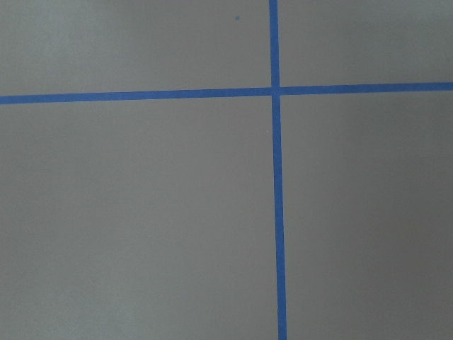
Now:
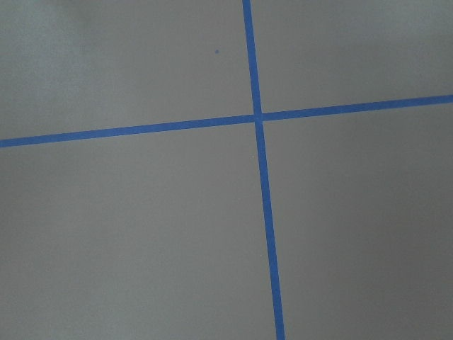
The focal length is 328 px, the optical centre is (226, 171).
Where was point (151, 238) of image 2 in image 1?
[157, 208]
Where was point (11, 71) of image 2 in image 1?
[19, 23]
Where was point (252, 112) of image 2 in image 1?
[269, 85]
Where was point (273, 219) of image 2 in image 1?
[283, 197]
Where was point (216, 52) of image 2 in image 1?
[237, 18]
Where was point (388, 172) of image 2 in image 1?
[405, 157]
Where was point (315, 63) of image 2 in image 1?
[339, 38]
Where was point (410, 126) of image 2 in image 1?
[431, 111]
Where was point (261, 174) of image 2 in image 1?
[274, 150]
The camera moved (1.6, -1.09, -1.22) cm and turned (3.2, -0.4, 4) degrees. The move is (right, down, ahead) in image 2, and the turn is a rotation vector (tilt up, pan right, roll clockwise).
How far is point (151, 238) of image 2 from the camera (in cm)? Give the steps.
Match in image 1: (157, 208)
Lens distortion: small
Without the rotation = (157, 208) rotated by (-3.2, 0.4, -4) degrees = (162, 231)
Parallax in x = 162 - 151 = 11 px
Pixels from centre = 162 - 226 = -64 px
Depth = (focal length · move right - pixels from centre · move ahead) / parallax = (328 · 1.6 - (-64) · (-1.22)) / 11 = (524.8 - 78.08) / 11 = 446.72 / 11 = 40.6 cm
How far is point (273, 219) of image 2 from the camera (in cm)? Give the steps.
Match in image 1: (283, 197)
Lens distortion: small
Without the rotation = (283, 197) rotated by (-3.2, 0.4, -4) degrees = (288, 211)
Parallax in x = 288 - 273 = 15 px
Pixels from centre = 288 - 226 = 62 px
Depth = (focal length · move right - pixels from centre · move ahead) / parallax = (328 · 1.6 - 62 · (-1.22)) / 15 = (524.8 - (-75.64)) / 15 = 600.44 / 15 = 40.0 cm
